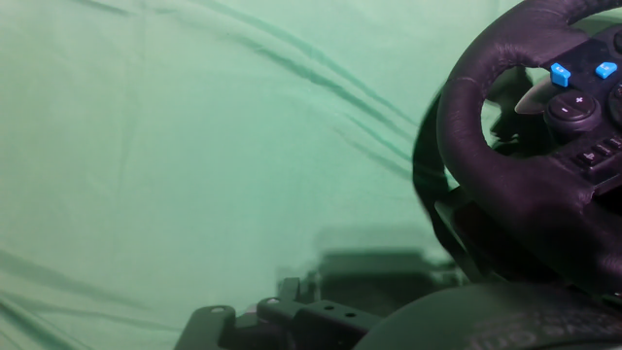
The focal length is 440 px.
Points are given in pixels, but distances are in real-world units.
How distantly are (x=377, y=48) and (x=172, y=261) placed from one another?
0.284 meters

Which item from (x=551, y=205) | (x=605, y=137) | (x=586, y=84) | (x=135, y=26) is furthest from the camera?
(x=135, y=26)

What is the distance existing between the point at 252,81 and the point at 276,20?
0.062 metres

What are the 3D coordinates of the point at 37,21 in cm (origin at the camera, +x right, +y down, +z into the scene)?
(-26.8, -14.8, 42.0)

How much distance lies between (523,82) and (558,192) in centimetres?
20.1

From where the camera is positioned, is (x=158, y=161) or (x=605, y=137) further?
(x=158, y=161)

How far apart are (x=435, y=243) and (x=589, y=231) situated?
7.81 inches

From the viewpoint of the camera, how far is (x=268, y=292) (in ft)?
1.398

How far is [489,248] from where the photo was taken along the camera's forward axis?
33.6cm

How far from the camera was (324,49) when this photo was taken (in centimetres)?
42.1

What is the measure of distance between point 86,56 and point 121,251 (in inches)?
7.44

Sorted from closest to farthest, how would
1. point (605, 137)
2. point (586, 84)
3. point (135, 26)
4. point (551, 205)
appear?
1. point (551, 205)
2. point (605, 137)
3. point (586, 84)
4. point (135, 26)

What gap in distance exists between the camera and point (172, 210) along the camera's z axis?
0.424 m

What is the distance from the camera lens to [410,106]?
42.1cm

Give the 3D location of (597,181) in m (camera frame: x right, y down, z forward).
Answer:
(0.157, 0.002, 0.248)

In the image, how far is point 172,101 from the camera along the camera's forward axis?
42.2 cm

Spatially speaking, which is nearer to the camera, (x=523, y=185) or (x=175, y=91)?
(x=523, y=185)

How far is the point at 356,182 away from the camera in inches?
16.67

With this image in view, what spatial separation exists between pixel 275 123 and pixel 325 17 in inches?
4.39

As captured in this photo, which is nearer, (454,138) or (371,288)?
(454,138)

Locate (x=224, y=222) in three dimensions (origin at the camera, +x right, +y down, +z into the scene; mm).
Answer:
(-89, 44, 424)

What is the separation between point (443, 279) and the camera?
42.6 centimetres

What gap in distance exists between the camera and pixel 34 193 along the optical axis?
16.67 inches
